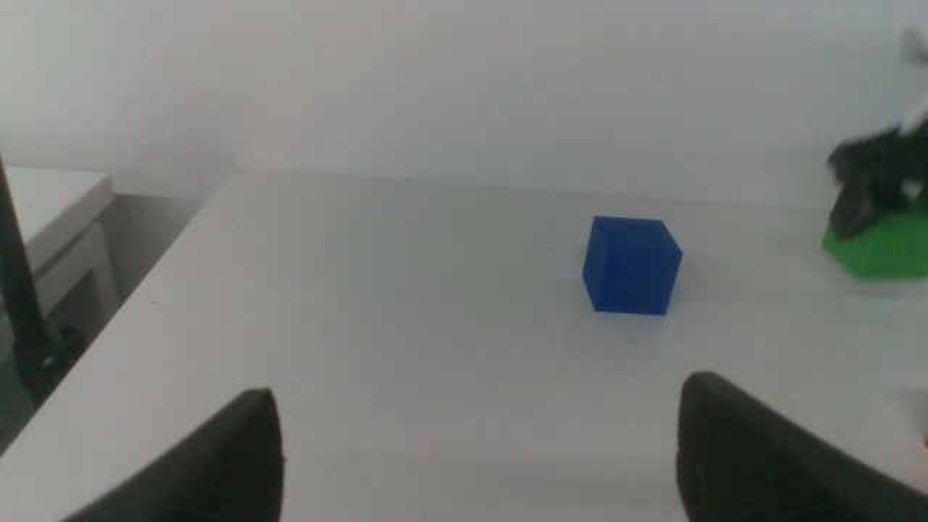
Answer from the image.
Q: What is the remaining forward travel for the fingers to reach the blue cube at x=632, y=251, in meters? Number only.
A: 0.306
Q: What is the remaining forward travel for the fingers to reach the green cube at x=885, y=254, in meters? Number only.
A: 0.313
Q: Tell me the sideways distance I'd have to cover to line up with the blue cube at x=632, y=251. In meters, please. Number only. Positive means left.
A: -0.108
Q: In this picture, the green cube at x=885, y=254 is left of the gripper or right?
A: right
